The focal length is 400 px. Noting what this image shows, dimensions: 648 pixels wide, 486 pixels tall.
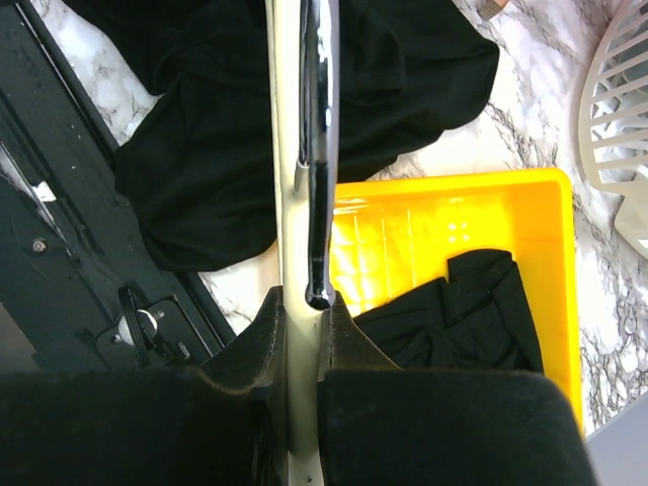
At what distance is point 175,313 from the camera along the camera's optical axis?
32.8 cm

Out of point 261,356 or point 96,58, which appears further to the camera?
point 96,58

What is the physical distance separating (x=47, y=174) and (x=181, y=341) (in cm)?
16.8

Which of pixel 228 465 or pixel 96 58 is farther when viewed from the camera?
pixel 96 58

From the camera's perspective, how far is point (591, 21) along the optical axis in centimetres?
40.0

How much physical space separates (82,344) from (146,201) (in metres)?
0.132

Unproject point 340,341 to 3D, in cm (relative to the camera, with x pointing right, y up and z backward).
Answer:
(0.3, -2.2, -9.2)

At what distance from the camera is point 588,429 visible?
16.60 inches

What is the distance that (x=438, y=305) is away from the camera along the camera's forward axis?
372 millimetres

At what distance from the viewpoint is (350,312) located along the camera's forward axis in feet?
1.178

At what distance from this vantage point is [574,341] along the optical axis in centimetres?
34.5

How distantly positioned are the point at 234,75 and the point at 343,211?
140mm

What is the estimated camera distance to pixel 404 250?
368 millimetres

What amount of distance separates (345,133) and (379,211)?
79 mm

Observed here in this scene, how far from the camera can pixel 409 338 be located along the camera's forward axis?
0.363m

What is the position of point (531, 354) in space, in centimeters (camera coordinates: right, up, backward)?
(19.2, -10.3, -37.0)

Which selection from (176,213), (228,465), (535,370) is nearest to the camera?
(228,465)
